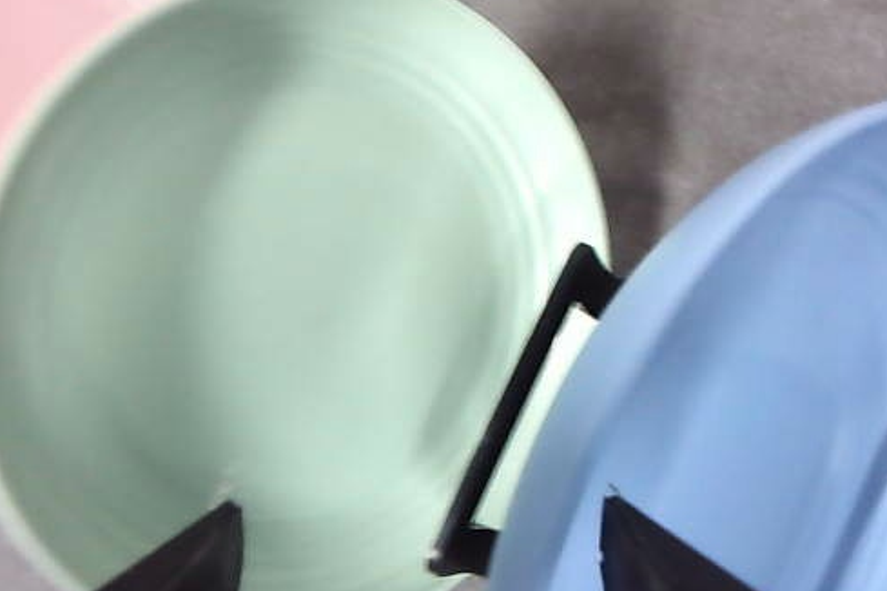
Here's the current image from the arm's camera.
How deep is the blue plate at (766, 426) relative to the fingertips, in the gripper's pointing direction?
5.6 centimeters

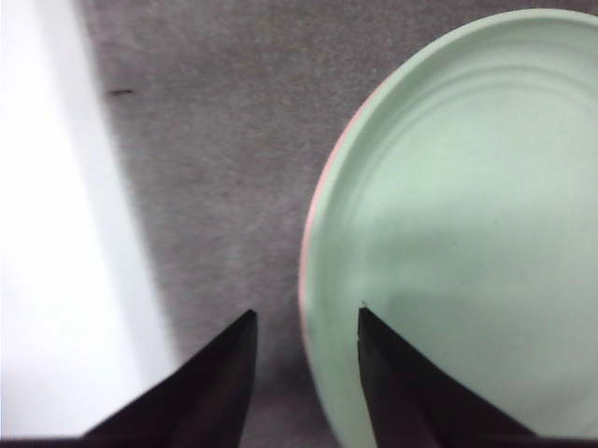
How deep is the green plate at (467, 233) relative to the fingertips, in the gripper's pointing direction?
5.8 centimeters

